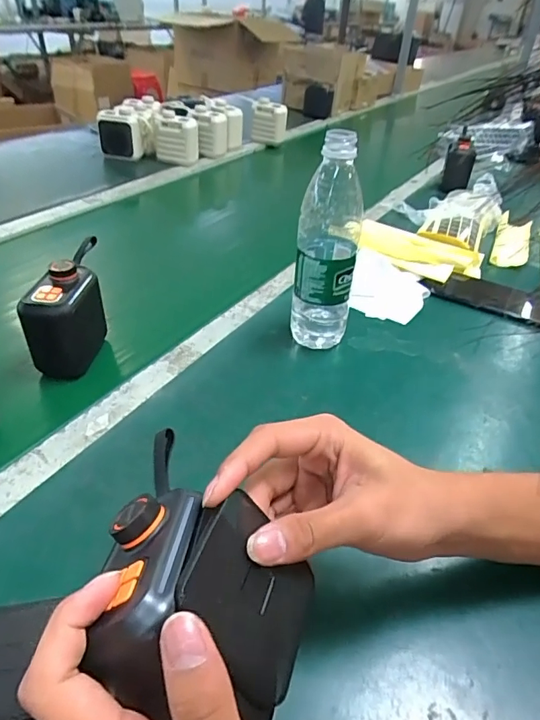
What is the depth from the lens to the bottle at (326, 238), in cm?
50.4
